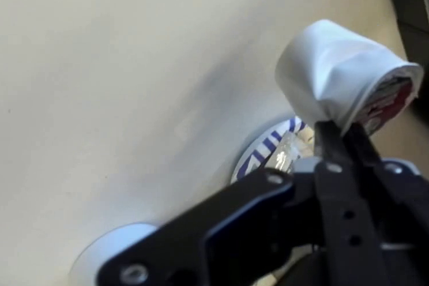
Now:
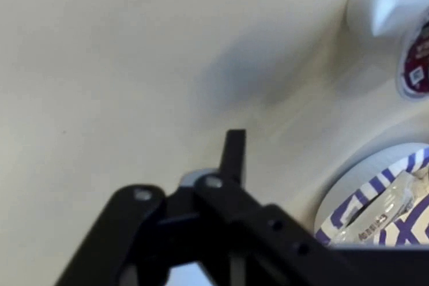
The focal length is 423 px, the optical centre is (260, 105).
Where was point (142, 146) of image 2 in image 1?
[74, 123]
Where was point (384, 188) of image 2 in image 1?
[275, 147]
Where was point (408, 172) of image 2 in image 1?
[291, 132]
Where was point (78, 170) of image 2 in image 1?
[21, 145]
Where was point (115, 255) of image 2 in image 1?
on the gripper
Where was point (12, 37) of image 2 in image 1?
out of view
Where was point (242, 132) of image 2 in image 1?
on the gripper
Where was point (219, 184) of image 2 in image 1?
on the gripper
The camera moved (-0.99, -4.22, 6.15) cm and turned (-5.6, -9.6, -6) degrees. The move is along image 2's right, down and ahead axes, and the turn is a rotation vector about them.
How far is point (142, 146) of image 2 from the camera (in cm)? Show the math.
In image 1: (74, 123)
Lens distortion: small
With the camera's turn undone = (74, 123) rotated by (5.6, 9.6, 6) degrees = (154, 67)
Shift in y = 67 − 146 = -79 px
Pixels from centre = 67 − 105 = -38 px
Depth = (focal length × move down − pixels from centre × move ahead) ÷ shift = (423 × (-4.22) − (-38) × 6.15) ÷ (-79) = (-1785.06 − (-233.7)) ÷ (-79) = -1551.36 ÷ (-79) = 19.6 cm
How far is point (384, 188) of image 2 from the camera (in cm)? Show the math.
In image 1: (275, 147)
Lens distortion: small
With the camera's turn undone = (275, 147) rotated by (5.6, 9.6, 6) degrees = (344, 111)
Shift in y = 111 − 188 = -77 px
Pixels from centre = 111 − 105 = 6 px
Depth = (focal length × move down − pixels from centre × move ahead) ÷ shift = (423 × (-4.22) − 6 × 6.15) ÷ (-77) = (-1785.06 − 36.9) ÷ (-77) = -1821.96 ÷ (-77) = 23.7 cm
